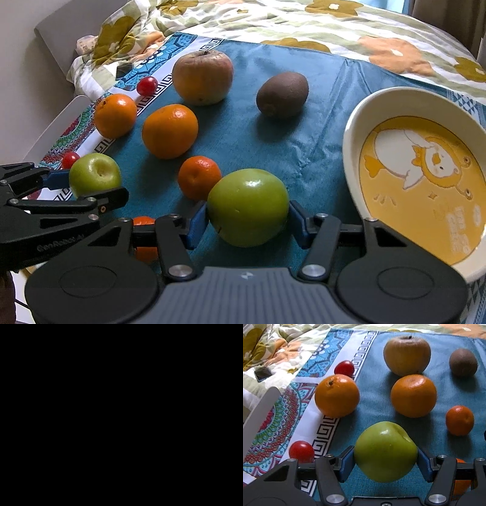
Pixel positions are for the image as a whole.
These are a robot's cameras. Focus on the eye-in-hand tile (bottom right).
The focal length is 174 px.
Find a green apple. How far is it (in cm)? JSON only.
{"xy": [386, 451], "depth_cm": 12.1}
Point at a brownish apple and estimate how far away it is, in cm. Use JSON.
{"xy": [407, 356], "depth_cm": 23.4}
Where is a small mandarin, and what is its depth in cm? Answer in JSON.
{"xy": [459, 420], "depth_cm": 18.1}
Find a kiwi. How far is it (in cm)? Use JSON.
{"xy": [463, 363], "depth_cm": 24.4}
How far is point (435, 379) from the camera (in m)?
0.263
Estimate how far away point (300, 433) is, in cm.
21.5
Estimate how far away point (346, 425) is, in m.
0.221
